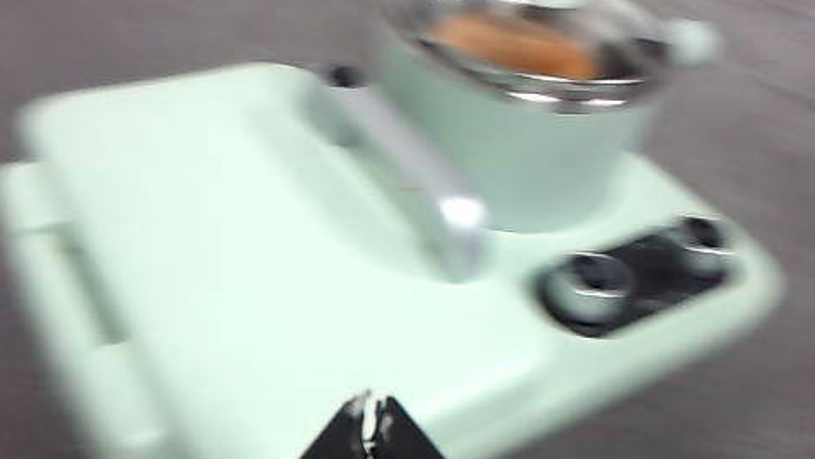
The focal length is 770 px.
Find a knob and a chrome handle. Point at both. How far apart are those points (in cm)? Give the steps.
Knob: at (587, 289), depth ≈ 37.6 cm
Chrome handle: at (352, 113), depth ≈ 37.6 cm
Offset in the image plane ≈ 14.2 cm
Depth offset = 37.6 − 37.6 = 0.0 cm
Straight-line distance = √(offset in the image plane² + depth offset²) = √(14.2² + 0.0²) = 14.2 cm
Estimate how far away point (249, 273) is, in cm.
33.1
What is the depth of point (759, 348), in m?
0.468
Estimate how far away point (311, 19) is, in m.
0.687
